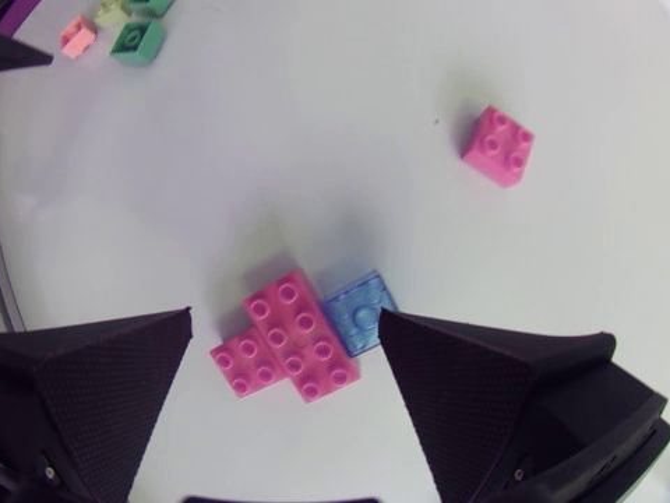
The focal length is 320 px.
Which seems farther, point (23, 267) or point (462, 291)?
point (23, 267)

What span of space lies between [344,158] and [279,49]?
0.084m

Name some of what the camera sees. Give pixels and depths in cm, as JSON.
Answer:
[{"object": "blue brick", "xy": [360, 313], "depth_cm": 14.7}, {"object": "single small red brick", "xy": [497, 147], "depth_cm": 13.8}]

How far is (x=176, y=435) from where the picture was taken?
6.85 inches

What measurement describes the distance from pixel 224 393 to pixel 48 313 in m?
0.175

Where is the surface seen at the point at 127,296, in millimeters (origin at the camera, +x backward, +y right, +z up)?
(-175, -134, -32)

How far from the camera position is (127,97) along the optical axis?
0.572 ft

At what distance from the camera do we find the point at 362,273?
0.165m

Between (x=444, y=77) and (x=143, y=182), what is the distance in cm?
19.9

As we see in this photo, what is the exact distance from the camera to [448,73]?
0.160 m

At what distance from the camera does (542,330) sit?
0.158 metres

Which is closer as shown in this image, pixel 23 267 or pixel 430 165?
pixel 430 165

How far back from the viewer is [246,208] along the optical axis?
0.169 m

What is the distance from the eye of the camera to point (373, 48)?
163mm

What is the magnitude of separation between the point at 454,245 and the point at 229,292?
12.5cm

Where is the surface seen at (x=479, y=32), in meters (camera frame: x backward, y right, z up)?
(-0.158, 0.102, 0.140)

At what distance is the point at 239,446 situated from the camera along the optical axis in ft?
0.560
